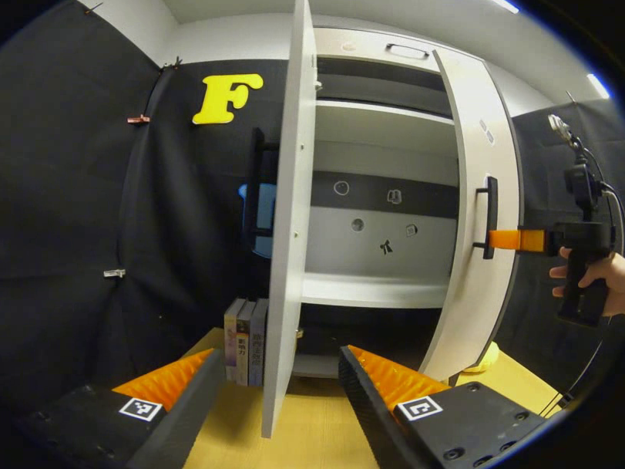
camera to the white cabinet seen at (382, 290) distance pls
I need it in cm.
Around 53 cm.
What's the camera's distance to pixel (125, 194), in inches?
Somewhere near 28 in.
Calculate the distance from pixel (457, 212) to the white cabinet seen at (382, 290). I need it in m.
Estimated: 0.42 m.
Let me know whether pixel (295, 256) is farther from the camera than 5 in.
yes
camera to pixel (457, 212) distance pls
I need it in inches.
Maybe 28 in.
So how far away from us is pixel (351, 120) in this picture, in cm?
54 cm or so.
